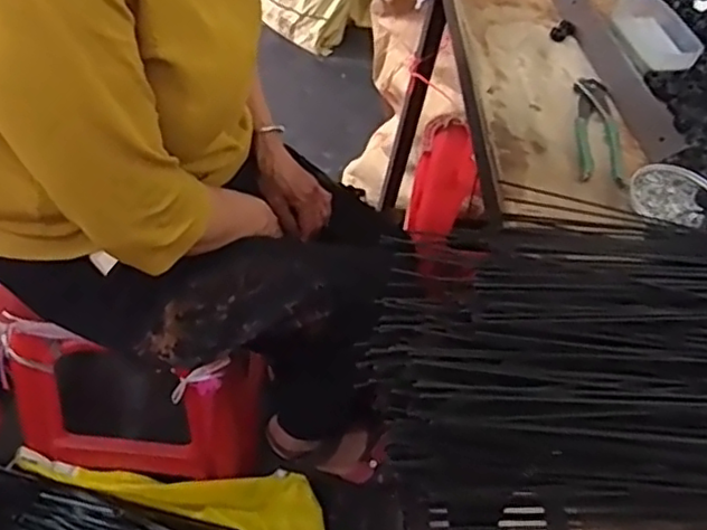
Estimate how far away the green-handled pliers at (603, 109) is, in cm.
74.1
